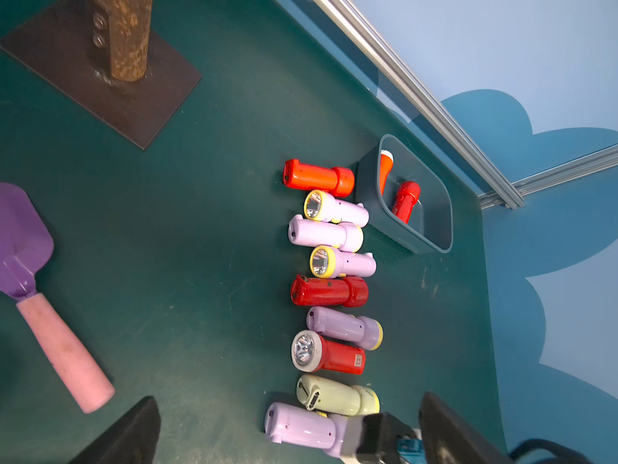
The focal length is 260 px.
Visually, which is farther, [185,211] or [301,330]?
[301,330]

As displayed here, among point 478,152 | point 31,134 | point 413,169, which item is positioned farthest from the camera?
point 478,152

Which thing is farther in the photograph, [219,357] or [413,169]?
[413,169]

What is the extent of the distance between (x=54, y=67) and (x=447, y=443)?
16.00 inches

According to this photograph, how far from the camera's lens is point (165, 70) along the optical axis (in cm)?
32.1

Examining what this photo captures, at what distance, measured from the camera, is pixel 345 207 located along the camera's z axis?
0.419m

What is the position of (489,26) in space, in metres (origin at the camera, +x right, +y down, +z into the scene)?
(0.357, -0.382, 0.566)

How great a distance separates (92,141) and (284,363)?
1.078ft

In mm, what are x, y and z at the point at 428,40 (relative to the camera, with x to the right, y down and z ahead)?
(251, -380, 592)

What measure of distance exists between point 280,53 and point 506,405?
913 millimetres

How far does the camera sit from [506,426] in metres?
0.660

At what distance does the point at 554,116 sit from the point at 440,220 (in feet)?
1.391

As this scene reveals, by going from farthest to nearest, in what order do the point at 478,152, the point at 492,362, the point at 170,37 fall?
1. the point at 478,152
2. the point at 492,362
3. the point at 170,37

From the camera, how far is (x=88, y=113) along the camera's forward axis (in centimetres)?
26.0

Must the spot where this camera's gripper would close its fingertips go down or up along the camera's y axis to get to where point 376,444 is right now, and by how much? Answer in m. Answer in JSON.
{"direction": "down", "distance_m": 0.081}

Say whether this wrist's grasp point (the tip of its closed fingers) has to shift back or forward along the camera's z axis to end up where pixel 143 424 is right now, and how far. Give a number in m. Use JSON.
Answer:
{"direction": "back", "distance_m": 0.019}

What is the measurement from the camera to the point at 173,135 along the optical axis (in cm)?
30.9

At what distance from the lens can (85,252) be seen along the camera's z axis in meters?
0.233

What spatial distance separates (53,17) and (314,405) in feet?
1.637

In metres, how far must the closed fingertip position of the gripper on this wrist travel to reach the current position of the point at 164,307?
0.227

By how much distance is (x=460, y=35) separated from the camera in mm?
582

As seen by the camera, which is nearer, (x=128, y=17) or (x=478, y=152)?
(x=128, y=17)

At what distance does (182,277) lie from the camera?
280 mm

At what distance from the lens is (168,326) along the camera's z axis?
261 millimetres

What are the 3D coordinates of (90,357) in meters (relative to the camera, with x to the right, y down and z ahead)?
(-0.188, 0.101, 0.202)

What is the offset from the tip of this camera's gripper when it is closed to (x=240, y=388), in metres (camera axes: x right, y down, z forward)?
(-0.075, 0.119, 0.201)

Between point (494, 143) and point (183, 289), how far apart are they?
2.952 feet
